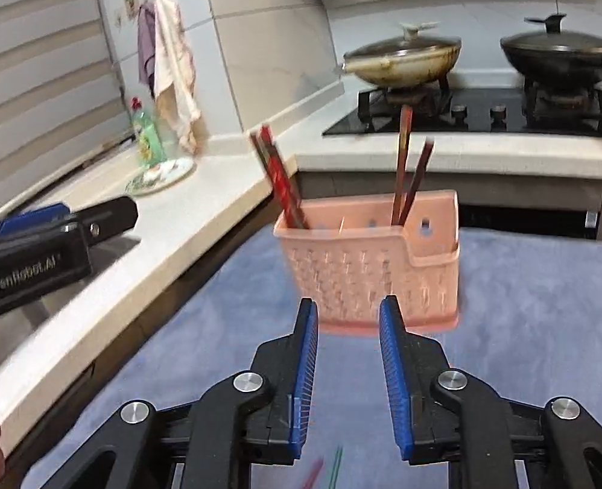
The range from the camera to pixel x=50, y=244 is 11.1 cm.
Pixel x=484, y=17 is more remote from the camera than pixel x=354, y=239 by 55.8 cm.
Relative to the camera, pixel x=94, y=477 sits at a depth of 5.6 cm.
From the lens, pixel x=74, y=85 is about 91.1 cm away.
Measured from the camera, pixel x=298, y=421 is 7.4 cm away.
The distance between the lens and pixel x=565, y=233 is 63.7 cm.
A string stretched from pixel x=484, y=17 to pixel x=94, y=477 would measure 129.3 cm.
